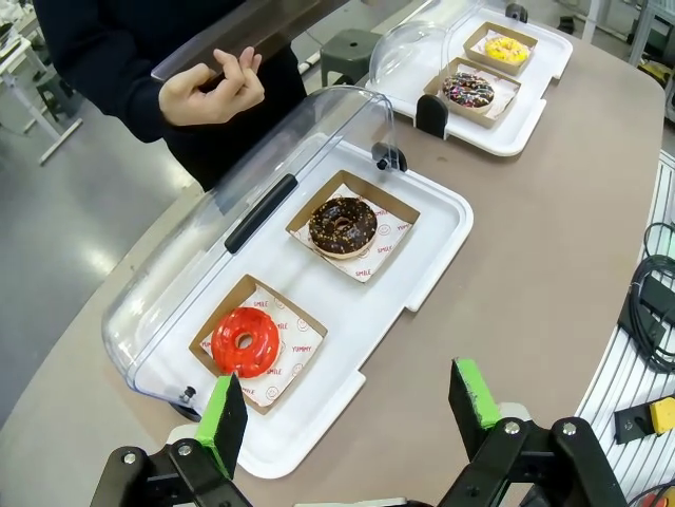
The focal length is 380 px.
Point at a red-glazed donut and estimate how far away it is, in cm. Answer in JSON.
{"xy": [249, 361], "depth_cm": 44.8}
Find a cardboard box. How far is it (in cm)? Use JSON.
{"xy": [490, 121], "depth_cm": 57.4}
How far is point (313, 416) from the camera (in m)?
0.433
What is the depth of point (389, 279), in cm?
49.9
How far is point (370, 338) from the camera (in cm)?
46.6
